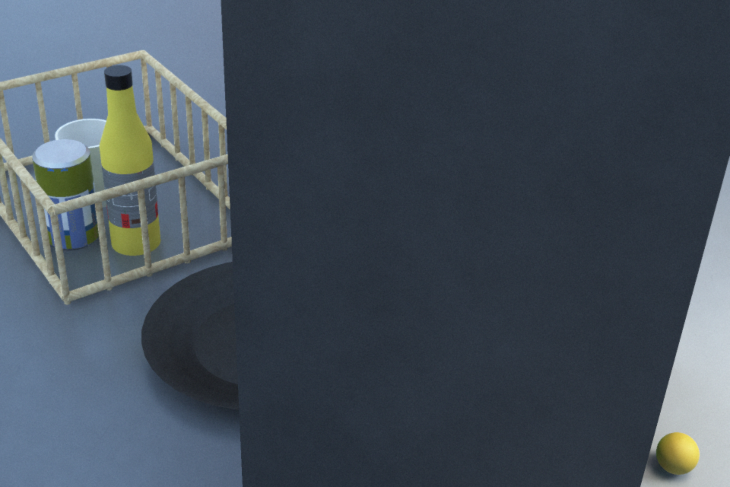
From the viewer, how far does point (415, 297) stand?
2.060ft

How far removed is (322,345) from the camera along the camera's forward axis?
2.226ft

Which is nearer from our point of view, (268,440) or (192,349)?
(268,440)

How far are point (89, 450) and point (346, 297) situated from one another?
1.498 ft

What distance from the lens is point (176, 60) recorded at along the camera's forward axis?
1.722m

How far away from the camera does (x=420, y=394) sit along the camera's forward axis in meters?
0.668

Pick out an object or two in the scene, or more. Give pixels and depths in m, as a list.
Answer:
- bottle (127,165): 1.187 m
- ball (677,453): 0.970 m

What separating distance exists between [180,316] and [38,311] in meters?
0.164

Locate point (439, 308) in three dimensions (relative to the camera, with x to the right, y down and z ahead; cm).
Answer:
(4.5, 3.9, 62.5)

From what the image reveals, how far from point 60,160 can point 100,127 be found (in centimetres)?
16.8

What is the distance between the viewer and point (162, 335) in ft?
3.651

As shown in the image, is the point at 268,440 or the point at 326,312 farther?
the point at 268,440

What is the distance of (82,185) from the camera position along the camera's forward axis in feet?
4.003

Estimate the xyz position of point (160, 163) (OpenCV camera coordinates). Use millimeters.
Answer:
(-285, -112, 1443)

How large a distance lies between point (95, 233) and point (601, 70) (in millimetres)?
886

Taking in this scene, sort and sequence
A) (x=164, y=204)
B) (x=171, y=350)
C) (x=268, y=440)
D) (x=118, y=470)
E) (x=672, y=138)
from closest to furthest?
(x=672, y=138)
(x=268, y=440)
(x=118, y=470)
(x=171, y=350)
(x=164, y=204)

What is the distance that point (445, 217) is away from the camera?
23.18 inches

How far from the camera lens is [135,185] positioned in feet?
3.768
